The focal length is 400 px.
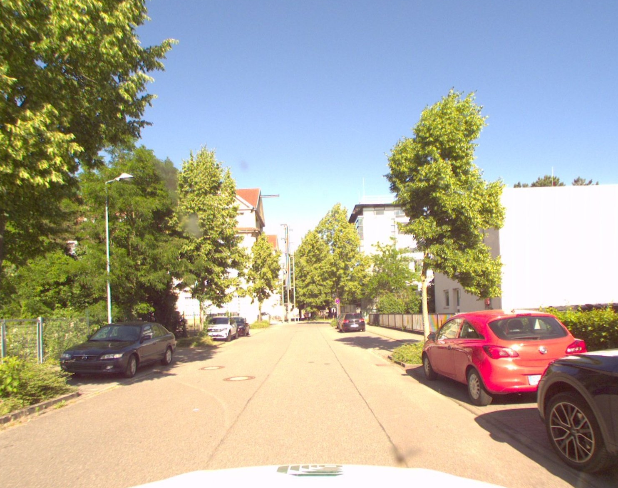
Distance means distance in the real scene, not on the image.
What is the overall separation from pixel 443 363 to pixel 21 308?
1729 cm

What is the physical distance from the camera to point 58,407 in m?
6.82

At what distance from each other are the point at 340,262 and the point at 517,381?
3742 centimetres

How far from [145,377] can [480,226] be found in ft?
32.6

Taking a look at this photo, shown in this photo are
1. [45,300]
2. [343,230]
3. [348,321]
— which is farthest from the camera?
[343,230]

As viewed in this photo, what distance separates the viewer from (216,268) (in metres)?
21.0

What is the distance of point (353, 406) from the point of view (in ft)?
20.1

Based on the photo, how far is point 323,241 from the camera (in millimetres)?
45626

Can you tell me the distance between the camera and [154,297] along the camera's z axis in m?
22.6

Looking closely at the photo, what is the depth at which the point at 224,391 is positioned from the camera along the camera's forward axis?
762 centimetres

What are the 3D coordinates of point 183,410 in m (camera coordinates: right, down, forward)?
(-2.05, 2.66, 6.21)

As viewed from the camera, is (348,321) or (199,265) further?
(348,321)

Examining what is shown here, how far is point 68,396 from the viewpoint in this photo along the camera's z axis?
7388mm

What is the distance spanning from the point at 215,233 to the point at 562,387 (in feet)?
61.1

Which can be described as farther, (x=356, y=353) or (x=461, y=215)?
(x=356, y=353)

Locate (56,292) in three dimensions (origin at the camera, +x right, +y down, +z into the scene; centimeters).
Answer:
(-1192, 223, 1875)

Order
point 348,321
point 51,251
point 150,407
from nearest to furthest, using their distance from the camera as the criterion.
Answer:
1. point 150,407
2. point 51,251
3. point 348,321

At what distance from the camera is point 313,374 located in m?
9.49

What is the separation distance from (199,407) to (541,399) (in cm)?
497

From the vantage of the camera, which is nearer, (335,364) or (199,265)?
(335,364)

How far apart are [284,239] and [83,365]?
55162mm

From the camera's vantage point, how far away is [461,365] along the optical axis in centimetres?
670

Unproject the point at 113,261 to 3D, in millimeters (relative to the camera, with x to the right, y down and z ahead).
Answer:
(-8371, 734, 17292)
